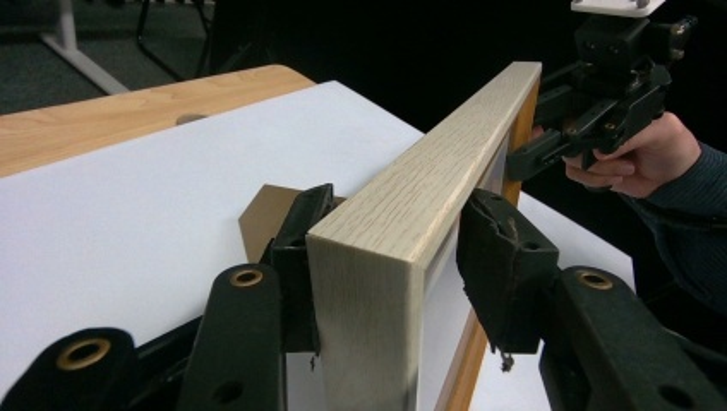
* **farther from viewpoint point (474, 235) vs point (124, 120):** Point (124, 120).
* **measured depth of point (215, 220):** 29.2 centimetres.
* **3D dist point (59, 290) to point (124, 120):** 21.2 centimetres.
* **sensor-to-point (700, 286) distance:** 36.0 centimetres.
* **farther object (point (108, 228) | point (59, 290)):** Point (108, 228).
